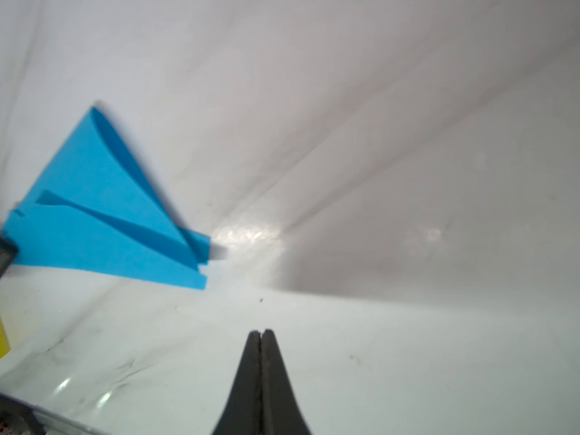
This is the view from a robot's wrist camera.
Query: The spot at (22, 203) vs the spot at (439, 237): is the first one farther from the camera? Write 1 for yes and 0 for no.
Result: 1
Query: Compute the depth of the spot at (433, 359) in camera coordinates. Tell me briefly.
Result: 4.3 inches, roughly.
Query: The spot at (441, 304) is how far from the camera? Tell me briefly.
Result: Estimated at 3.9 inches.
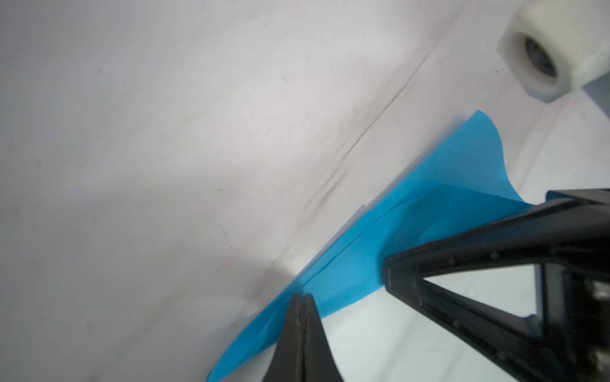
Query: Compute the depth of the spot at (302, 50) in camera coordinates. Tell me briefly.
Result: 3.8 inches, roughly.
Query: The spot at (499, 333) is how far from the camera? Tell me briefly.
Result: Estimated at 3.4 inches.
